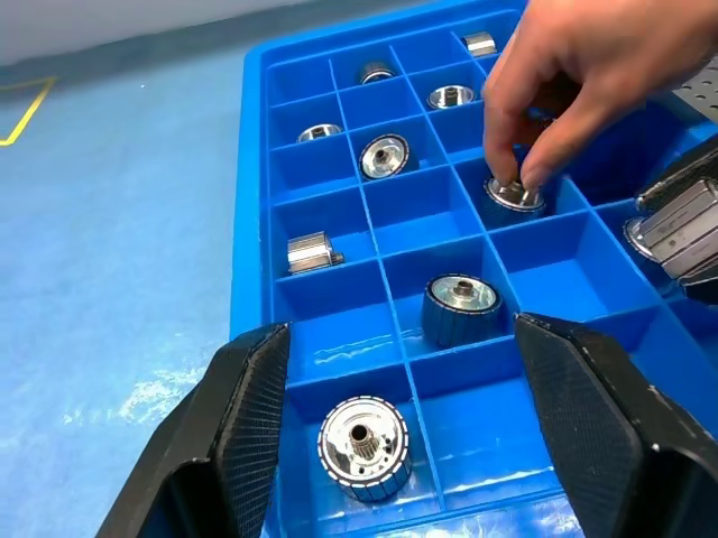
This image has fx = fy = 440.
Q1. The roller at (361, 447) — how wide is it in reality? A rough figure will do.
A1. 34 millimeters

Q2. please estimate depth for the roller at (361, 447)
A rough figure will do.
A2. 163 millimeters

